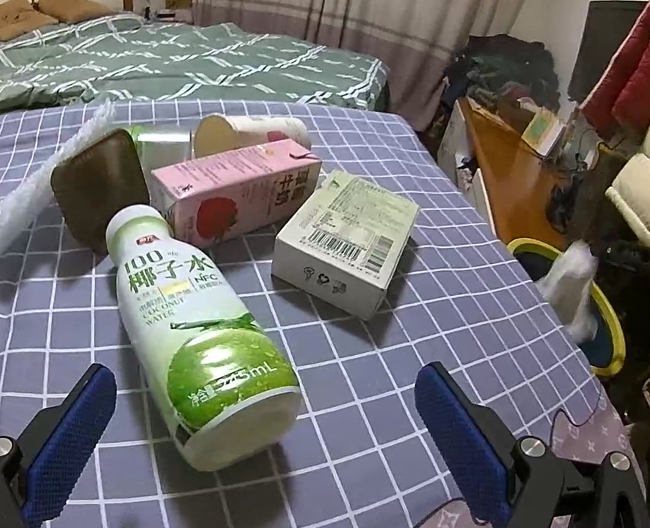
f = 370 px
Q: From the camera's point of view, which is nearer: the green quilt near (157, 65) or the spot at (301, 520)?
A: The spot at (301, 520).
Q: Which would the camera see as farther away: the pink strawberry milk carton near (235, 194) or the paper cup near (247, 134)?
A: The paper cup.
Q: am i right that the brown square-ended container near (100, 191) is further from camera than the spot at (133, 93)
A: Nope.
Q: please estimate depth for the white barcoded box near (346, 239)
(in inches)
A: 9.1 in.
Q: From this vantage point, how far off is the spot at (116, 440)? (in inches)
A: 5.2 in.
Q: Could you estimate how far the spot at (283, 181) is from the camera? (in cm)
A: 24.8 cm.
